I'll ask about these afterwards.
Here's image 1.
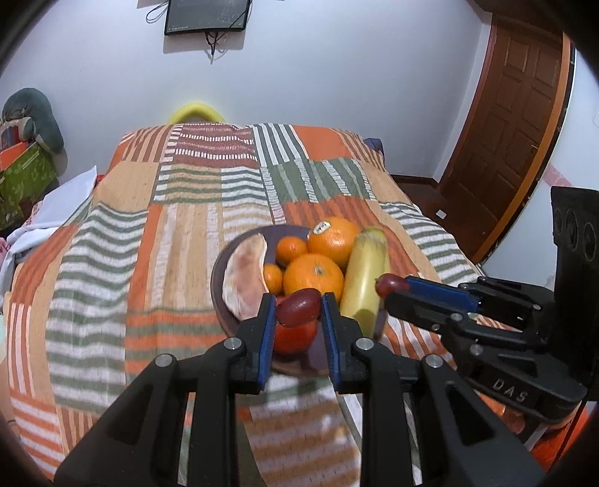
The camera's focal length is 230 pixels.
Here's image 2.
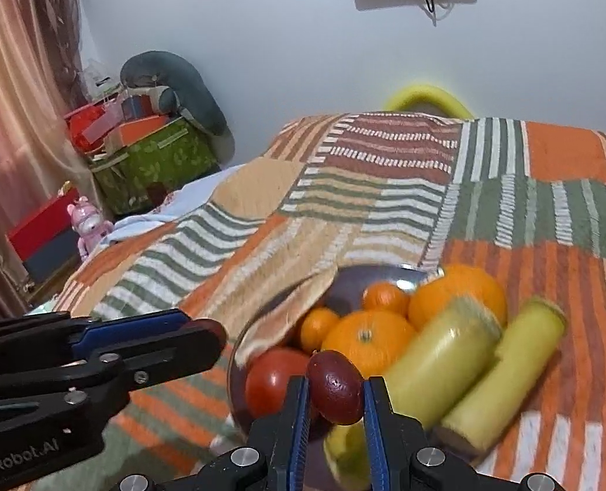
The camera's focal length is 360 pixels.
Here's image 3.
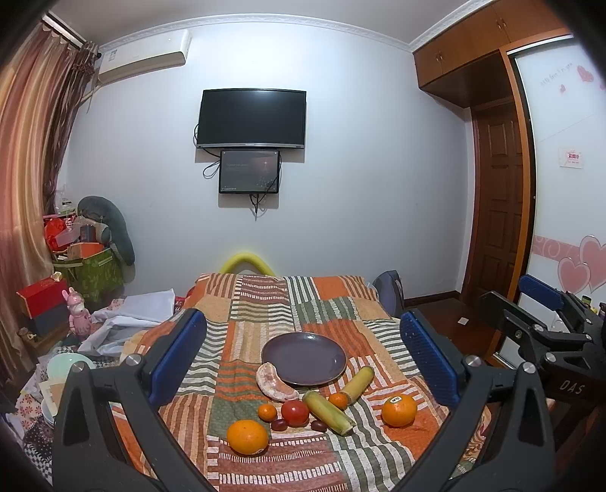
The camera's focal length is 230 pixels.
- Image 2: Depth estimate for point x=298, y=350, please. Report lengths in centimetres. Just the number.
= 23.1
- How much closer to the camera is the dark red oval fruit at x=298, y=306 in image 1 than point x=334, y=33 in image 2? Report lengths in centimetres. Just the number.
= 106.0
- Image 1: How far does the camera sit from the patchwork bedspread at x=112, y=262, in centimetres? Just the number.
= 21.3
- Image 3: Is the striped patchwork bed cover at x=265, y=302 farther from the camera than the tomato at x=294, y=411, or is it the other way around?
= striped patchwork bed cover
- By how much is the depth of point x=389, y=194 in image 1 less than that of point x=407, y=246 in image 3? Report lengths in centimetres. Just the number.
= 138.3
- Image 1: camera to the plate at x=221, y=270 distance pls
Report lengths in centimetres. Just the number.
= 22.7
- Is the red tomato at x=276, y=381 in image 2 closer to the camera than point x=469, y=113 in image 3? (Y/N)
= Y.
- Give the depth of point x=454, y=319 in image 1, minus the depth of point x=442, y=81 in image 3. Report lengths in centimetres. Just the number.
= -124.2
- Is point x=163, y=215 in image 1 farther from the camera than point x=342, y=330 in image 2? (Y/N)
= Y.
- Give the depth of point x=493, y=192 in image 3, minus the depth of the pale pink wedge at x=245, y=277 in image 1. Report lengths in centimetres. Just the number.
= 137.8
